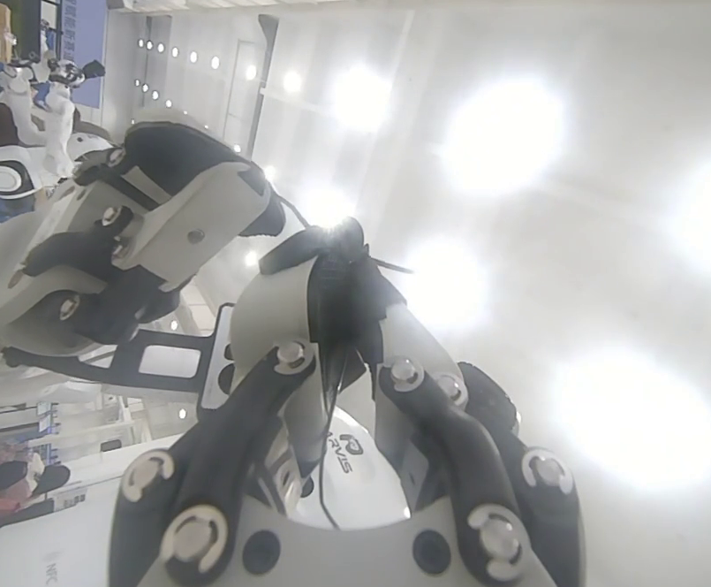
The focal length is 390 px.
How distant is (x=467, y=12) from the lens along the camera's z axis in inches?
108.29

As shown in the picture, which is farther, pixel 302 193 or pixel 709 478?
pixel 302 193

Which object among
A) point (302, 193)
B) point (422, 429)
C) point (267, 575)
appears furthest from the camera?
point (302, 193)

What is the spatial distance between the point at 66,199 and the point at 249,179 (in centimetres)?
7.3

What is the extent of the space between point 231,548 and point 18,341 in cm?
14.2

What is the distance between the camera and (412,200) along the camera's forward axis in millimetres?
3261

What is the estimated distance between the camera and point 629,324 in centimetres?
214.3

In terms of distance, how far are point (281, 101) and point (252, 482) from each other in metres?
5.694

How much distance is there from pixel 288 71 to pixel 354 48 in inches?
57.67

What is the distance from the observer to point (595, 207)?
2.214m

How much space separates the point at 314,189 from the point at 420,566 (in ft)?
15.253

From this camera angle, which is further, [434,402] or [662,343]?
[662,343]

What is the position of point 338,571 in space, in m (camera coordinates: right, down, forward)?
(-0.003, 0.044, 0.066)

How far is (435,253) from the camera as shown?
10.103 feet

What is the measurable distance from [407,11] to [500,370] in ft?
9.537

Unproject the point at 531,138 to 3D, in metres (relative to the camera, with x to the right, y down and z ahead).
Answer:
(1.045, -0.934, 2.284)

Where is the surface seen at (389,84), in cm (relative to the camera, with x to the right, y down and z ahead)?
(30.1, -184.3, 332.9)

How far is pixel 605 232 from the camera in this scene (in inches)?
86.01

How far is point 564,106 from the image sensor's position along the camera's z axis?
2286 millimetres

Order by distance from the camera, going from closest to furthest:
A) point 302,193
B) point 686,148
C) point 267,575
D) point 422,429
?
point 267,575, point 422,429, point 686,148, point 302,193

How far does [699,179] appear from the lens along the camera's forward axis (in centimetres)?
179.1

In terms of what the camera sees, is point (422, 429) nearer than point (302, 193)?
Yes

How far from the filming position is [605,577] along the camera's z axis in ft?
7.864
